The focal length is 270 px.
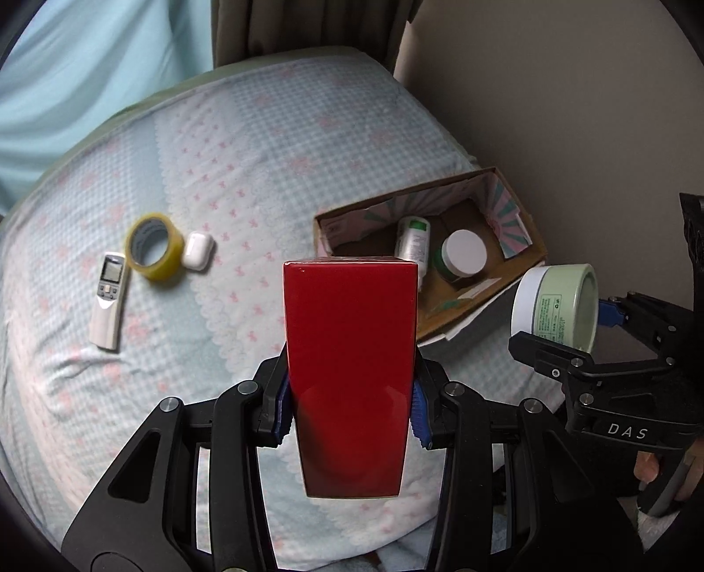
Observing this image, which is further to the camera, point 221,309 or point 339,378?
point 221,309

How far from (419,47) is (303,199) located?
2.213 feet

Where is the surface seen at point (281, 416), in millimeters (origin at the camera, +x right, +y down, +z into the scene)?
(-21, 44, 71)

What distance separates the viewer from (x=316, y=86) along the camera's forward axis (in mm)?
503

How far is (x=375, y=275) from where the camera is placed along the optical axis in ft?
0.271

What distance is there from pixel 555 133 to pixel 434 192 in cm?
40.3

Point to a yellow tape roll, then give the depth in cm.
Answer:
(154, 246), 35.2 cm

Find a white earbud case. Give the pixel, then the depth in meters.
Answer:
[197,251], 0.349 meters

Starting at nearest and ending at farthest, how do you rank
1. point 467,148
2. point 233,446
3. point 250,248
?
point 233,446, point 250,248, point 467,148

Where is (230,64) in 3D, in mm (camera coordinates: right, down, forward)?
(-321, -542, 511)

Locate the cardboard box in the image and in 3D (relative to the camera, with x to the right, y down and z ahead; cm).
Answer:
[439,326], at (9.8, 6.3, 28.8)

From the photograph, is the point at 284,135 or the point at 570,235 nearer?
the point at 284,135

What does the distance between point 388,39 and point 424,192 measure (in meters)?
0.648

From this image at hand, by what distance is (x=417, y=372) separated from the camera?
0.288 feet

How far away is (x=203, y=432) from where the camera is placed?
61 mm

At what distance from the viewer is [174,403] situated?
0.205 feet

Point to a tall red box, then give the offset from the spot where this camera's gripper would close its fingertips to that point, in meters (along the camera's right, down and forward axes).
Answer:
(349, 352), offset (-0.001, -0.009, -0.048)

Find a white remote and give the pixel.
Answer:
[108, 299]

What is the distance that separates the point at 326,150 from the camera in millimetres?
450

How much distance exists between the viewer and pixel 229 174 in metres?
0.407

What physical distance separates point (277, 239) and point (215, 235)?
0.099 meters

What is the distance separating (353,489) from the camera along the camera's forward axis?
0.082 meters
